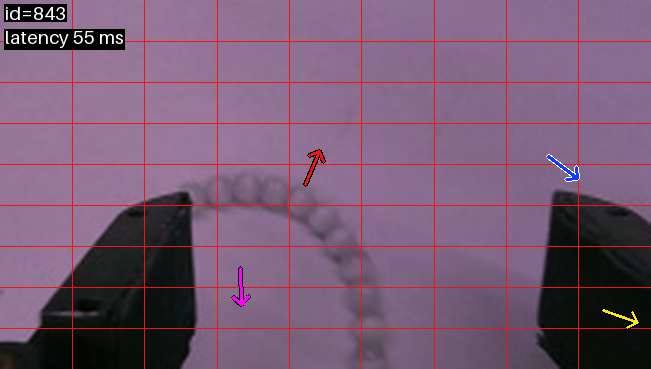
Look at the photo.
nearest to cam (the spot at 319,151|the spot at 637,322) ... spot at 637,322
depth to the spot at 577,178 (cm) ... 12.8
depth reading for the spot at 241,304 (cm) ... 12.1
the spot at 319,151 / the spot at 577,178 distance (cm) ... 5.1
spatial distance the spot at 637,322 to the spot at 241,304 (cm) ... 7.0
